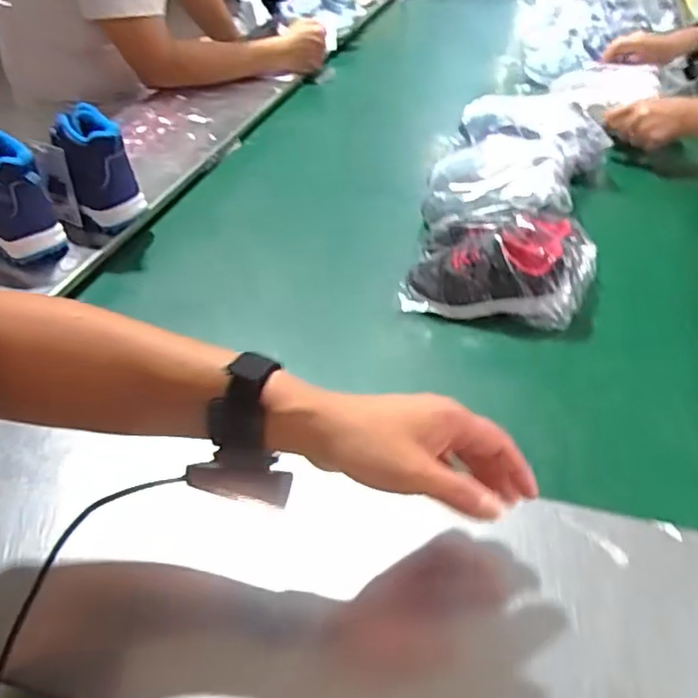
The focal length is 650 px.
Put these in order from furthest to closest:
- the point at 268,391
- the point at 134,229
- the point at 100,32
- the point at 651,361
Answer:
1. the point at 100,32
2. the point at 134,229
3. the point at 651,361
4. the point at 268,391

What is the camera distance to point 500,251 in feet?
2.331

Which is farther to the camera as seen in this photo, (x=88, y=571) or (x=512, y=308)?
(x=512, y=308)

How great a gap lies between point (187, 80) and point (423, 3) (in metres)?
1.057

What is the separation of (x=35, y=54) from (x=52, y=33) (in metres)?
0.061

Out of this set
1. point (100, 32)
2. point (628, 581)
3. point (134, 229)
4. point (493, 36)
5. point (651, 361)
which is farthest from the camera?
point (493, 36)

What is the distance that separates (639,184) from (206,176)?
0.687m

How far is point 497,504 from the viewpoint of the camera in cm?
39.6

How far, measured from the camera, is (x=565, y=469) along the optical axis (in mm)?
604

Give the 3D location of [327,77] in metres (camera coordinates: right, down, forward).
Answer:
(-0.049, -0.619, 1.478)

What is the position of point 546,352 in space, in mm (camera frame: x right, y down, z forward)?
(213, 3, 698)

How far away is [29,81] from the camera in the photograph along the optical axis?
1291 mm

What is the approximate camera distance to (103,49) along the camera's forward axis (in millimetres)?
1252

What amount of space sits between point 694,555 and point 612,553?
5.9cm

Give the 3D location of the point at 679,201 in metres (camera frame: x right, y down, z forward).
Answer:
(0.531, -0.237, 1.040)

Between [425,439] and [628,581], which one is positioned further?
[628,581]

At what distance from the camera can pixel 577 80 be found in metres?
1.152

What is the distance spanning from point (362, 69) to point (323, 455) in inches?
54.38

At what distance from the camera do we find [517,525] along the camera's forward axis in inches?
19.87

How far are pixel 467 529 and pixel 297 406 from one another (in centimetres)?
19.6

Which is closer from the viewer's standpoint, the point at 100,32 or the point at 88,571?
the point at 88,571

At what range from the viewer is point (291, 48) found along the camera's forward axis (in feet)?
4.333

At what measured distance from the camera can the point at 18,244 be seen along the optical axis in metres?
0.769
